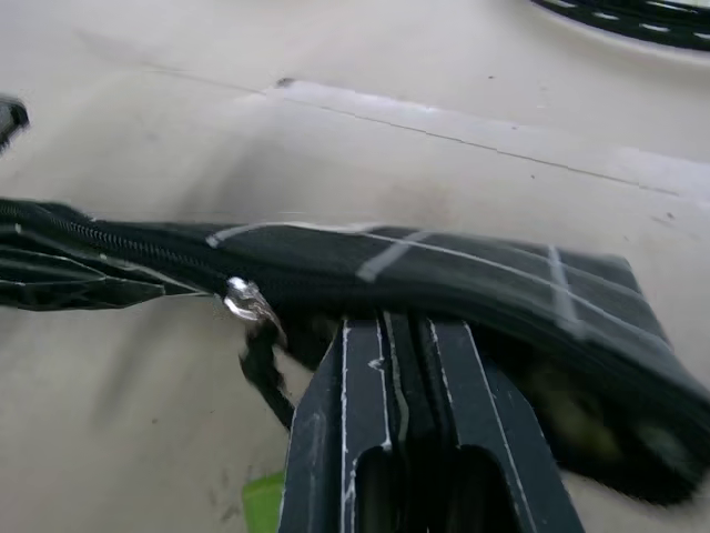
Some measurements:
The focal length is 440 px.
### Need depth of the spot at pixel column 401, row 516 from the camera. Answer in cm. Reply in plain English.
The spot at pixel column 401, row 516 has a depth from the camera of 6.1 centimeters.

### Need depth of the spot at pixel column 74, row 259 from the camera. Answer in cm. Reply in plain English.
The spot at pixel column 74, row 259 has a depth from the camera of 11.7 centimeters.

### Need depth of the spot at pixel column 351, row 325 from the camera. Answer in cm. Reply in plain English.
The spot at pixel column 351, row 325 has a depth from the camera of 7.4 centimeters.

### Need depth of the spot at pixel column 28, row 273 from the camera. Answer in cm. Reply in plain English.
The spot at pixel column 28, row 273 has a depth from the camera of 12.5 centimeters.

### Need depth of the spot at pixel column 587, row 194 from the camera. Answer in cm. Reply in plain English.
The spot at pixel column 587, row 194 has a depth from the camera of 18.4 centimeters.

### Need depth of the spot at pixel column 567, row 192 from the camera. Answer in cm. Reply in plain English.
The spot at pixel column 567, row 192 has a depth from the camera of 18.6 centimeters.

